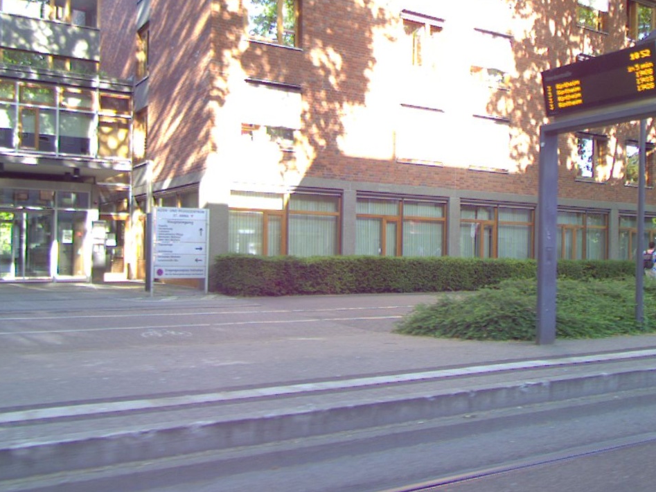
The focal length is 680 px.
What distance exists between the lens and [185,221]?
1813 cm

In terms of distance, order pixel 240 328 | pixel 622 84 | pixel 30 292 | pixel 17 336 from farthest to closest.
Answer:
1. pixel 30 292
2. pixel 240 328
3. pixel 17 336
4. pixel 622 84

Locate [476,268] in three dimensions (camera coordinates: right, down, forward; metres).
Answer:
(4.84, 0.71, 22.50)

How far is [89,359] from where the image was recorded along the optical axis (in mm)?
7522

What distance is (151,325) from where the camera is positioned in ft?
38.9

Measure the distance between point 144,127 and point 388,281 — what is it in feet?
36.7

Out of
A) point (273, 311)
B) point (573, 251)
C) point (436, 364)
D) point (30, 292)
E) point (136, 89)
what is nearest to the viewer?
point (436, 364)

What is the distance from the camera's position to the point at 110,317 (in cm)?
1267

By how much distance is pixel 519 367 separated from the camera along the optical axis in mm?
6783

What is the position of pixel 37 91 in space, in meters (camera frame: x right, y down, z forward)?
(-10.68, -5.45, 24.71)

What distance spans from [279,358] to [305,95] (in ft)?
48.7

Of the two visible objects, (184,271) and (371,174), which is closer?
(184,271)

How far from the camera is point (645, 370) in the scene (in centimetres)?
729

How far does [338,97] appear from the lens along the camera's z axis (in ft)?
71.5

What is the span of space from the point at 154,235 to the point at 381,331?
8.78 m

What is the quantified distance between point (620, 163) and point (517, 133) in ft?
20.7

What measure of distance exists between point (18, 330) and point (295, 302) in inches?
273

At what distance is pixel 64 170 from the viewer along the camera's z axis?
71.8ft

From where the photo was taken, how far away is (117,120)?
2804cm

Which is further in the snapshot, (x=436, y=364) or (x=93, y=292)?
(x=93, y=292)

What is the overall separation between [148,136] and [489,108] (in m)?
12.5

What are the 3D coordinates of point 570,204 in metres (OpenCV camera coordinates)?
(9.83, -1.61, 27.99)

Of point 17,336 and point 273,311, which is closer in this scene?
point 17,336
